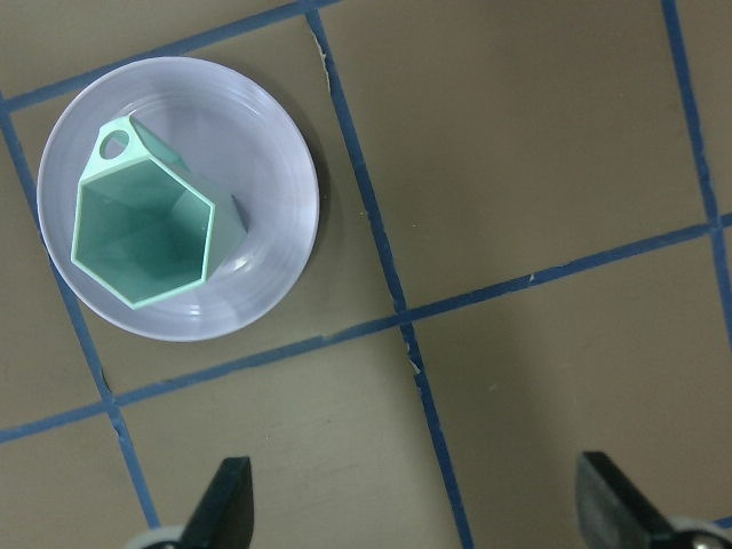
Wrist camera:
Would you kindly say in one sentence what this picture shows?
The picture shows a mint-green hexagonal cup on a pale round plate, seen from above on a tan surface with blue grid lines, with a gripper's dark fingertips at the bottom edge.
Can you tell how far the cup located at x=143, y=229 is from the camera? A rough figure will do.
The depth is 37 cm.
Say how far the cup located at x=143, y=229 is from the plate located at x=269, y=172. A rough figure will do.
It comes to 10 cm.
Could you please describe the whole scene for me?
A mint-green hexagonal cup with a small looped tab sits on a round, pale lilac plate. The plate rests on a tan surface divided into a grid by blue lines, and most of the rest of the surface is empty. Two dark gripper fingers are visible at the bottom edge of the picture.
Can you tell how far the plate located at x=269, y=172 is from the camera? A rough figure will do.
It's about 39 cm away.
